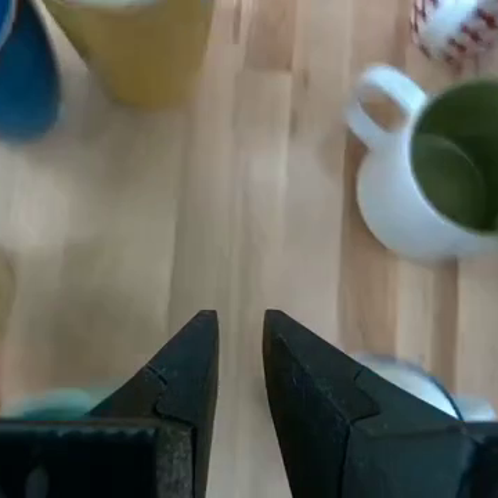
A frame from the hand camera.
Does the white mug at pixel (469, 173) appear to the left of the jaws? (yes/no)
No
Quick check: if the gripper pushes 50 cm straight ahead, do the fingertips stop short of the white mug? (yes/no)
No
